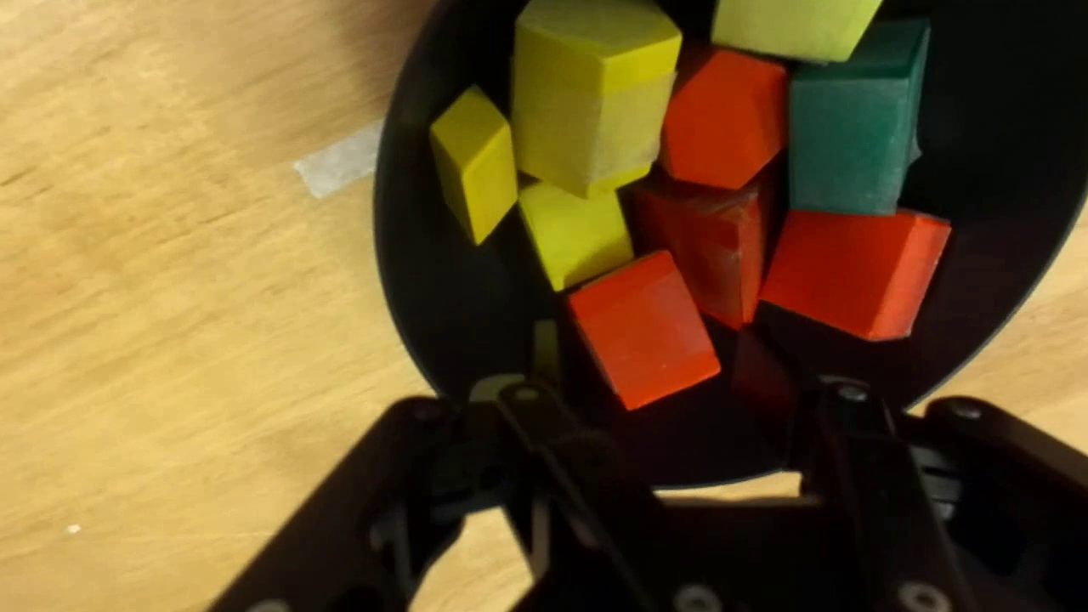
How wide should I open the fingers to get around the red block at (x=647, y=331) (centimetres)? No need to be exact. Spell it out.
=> three centimetres
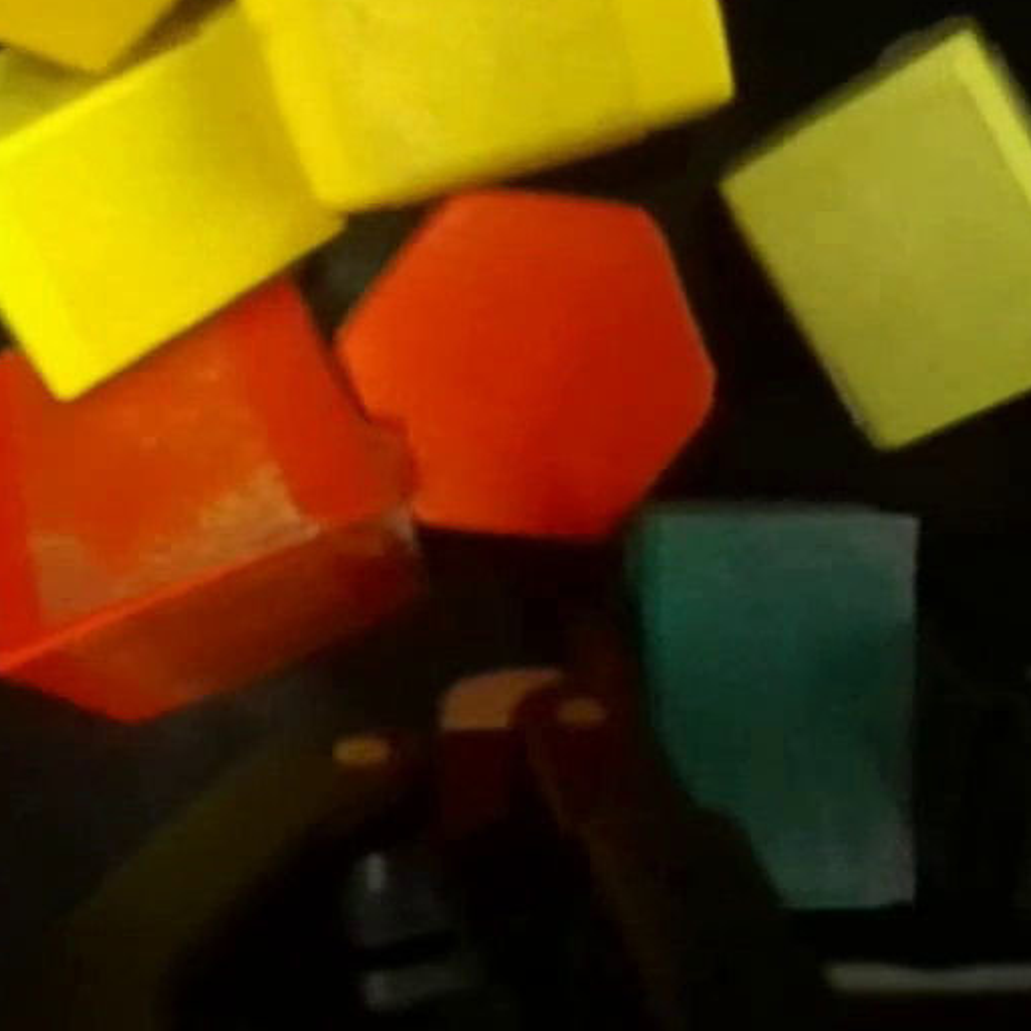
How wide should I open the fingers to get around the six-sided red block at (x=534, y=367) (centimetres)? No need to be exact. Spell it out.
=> three centimetres
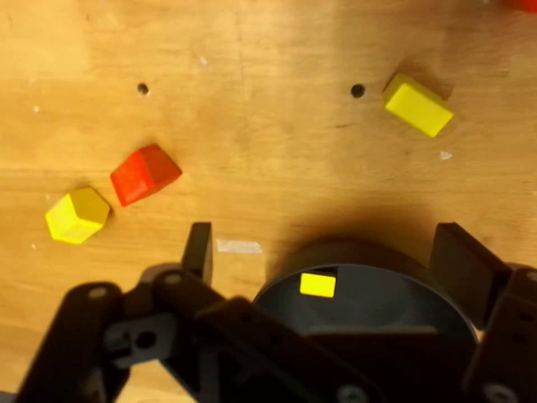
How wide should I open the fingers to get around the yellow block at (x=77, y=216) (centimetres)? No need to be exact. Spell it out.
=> five centimetres
